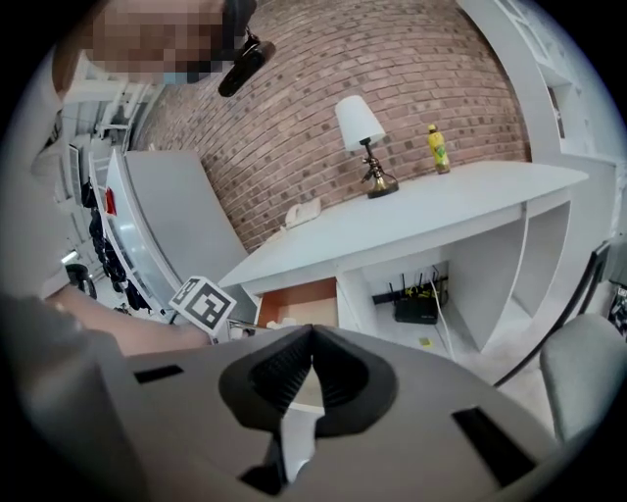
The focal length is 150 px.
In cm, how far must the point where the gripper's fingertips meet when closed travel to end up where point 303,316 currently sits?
41.7

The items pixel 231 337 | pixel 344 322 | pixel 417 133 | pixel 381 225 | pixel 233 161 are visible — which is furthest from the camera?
pixel 233 161

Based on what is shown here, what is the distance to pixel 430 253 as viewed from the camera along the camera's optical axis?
67.7cm

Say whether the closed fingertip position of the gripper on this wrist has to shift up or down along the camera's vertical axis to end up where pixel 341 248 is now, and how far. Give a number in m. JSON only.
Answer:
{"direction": "up", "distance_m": 0.059}

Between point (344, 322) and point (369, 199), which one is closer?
point (344, 322)

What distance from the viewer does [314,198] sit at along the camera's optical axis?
809 millimetres

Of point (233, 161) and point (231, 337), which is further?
point (233, 161)

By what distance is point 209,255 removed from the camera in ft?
2.356

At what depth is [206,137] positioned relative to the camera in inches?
28.78

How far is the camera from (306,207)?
2.453 ft

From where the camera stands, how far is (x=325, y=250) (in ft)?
0.967

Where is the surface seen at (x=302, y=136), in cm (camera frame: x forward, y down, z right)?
(66.7, -61.1, -7.2)

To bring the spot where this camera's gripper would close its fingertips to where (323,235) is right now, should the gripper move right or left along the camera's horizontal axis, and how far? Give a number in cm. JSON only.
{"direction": "right", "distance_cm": 2.8}

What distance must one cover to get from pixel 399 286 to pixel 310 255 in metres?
0.812

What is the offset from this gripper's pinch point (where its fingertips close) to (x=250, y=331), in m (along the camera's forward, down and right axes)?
(0.129, 0.092, -0.111)

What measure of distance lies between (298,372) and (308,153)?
86.9cm

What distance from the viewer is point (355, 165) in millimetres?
689

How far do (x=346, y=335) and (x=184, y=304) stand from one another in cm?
22.5

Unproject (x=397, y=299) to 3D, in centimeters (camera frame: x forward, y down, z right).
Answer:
(89.6, 32.1, 54.8)

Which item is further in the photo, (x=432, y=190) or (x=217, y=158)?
(x=217, y=158)

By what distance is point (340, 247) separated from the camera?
274mm

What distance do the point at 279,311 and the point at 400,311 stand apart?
2.372 feet

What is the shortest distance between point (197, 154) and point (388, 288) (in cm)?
156.2

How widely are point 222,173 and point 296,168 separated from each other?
1.738ft

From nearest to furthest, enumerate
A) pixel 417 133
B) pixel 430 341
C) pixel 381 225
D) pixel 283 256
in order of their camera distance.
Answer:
pixel 381 225 → pixel 283 256 → pixel 417 133 → pixel 430 341

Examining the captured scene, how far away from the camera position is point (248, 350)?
6.4 cm

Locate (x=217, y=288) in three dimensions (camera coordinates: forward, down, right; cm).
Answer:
(21.4, 6.1, -16.1)
